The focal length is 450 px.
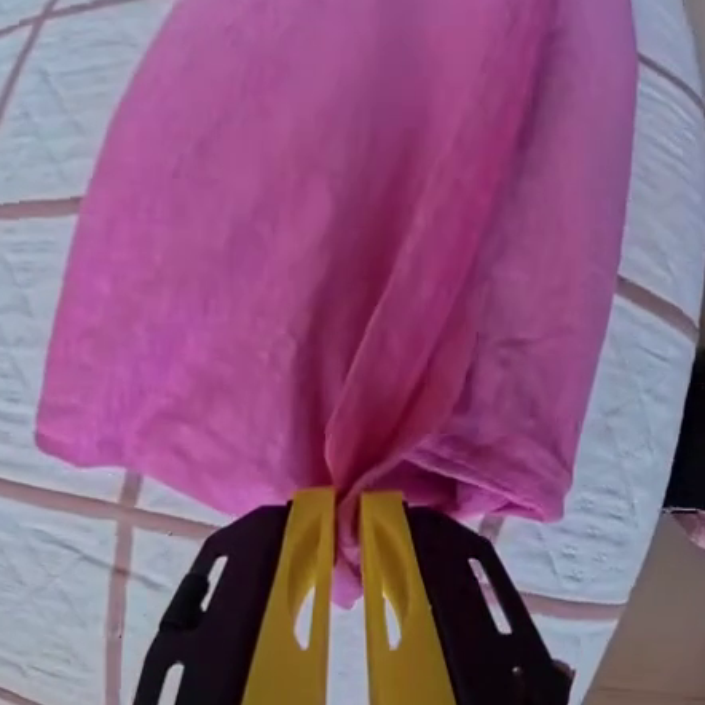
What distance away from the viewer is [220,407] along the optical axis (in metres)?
0.220

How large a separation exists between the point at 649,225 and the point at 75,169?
34.9 cm

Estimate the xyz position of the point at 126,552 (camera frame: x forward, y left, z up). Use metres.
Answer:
(0.220, 0.133, -0.108)

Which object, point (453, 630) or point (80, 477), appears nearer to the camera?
point (453, 630)

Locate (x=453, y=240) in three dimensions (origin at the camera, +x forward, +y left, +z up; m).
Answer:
(0.200, -0.044, 0.051)

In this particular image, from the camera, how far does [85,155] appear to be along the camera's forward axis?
25.5 centimetres

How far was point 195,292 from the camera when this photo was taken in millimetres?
227

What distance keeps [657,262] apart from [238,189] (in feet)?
0.786

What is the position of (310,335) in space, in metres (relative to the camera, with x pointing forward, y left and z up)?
(0.219, 0.020, 0.008)

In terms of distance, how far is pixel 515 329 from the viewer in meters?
0.226

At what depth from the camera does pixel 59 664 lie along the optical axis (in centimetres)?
21.6

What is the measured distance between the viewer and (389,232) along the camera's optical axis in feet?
0.743

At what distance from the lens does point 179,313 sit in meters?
0.223

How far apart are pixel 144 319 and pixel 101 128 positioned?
151 mm

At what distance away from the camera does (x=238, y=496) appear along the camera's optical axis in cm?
21.4

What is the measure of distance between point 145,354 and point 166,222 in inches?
2.84

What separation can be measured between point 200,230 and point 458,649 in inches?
8.89

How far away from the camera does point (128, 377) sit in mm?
215

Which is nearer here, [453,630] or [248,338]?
[453,630]

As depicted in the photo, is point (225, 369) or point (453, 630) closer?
point (453, 630)

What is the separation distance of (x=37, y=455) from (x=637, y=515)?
36.8cm
